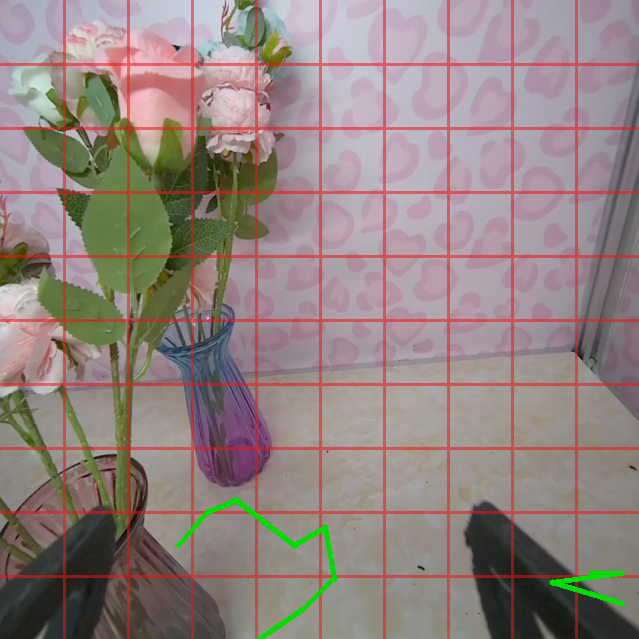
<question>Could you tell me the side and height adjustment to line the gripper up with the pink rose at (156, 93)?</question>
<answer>left by 0.061 m and up by 0.102 m</answer>
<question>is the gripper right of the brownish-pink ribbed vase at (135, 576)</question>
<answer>yes</answer>
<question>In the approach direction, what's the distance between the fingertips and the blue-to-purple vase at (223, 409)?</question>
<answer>0.290 m</answer>
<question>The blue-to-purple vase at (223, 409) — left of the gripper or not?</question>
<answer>yes</answer>
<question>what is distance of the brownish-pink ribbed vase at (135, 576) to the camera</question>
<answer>0.249 m</answer>
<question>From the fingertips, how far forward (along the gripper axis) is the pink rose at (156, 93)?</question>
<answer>0.140 m</answer>
